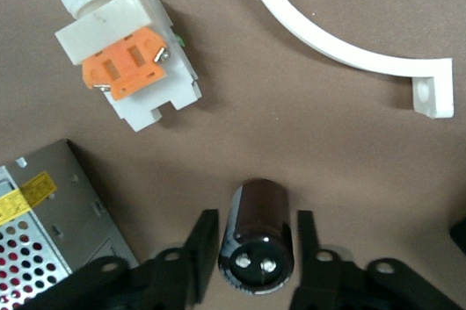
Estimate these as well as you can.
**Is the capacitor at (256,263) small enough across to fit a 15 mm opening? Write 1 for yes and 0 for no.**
0

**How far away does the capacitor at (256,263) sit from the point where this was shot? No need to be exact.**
129 mm

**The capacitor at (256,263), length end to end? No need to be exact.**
53 mm

